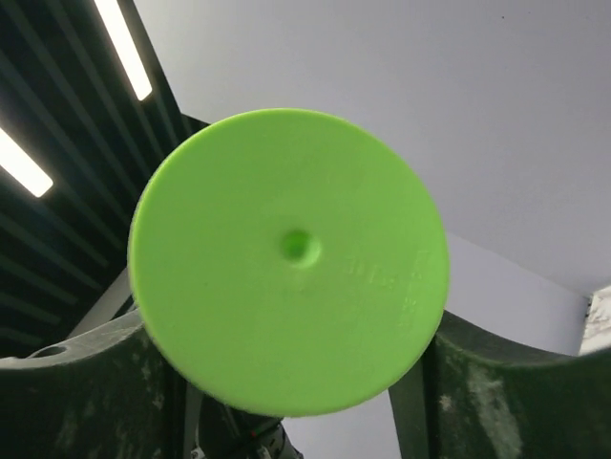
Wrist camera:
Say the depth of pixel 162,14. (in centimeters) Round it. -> That's 81 cm.
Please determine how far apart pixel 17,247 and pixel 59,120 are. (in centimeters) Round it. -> Close to 75 cm.
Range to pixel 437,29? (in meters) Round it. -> About 0.55 m.
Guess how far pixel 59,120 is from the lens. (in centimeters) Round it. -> Pixel 59,120 sits about 202 cm away.
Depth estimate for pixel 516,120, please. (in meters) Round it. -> That's 0.62 m.
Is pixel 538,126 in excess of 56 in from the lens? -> no
